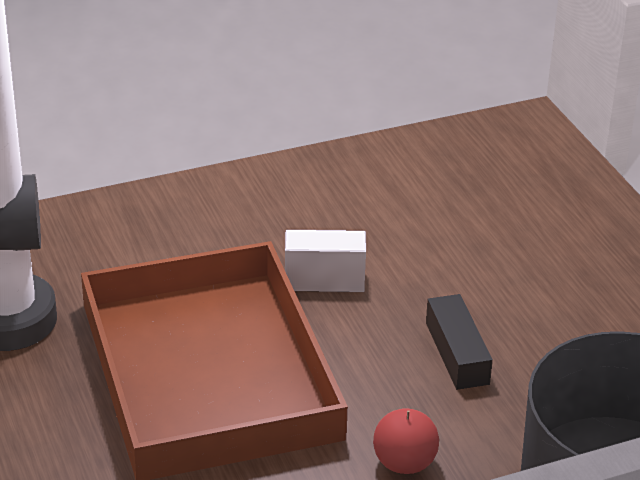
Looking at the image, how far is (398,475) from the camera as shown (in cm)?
163.0

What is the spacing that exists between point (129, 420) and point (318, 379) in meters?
0.21

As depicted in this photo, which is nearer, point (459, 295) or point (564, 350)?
point (564, 350)

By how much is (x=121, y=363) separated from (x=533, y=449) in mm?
463

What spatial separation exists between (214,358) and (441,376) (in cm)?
24.4

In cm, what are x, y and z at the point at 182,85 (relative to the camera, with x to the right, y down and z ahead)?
(-32.7, -36.8, 390.4)

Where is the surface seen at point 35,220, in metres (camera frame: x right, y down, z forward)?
(-0.292, -0.020, 1.685)

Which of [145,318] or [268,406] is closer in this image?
[268,406]

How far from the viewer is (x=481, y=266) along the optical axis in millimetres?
1903

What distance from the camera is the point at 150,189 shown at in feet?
6.61

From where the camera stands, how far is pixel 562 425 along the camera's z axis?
1687 mm

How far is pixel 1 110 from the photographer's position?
1.62m

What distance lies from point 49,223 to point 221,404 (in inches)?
15.12

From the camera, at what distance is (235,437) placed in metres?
1.62

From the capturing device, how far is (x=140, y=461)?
160.0 cm

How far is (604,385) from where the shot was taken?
167.2cm

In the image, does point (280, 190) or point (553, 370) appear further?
point (280, 190)
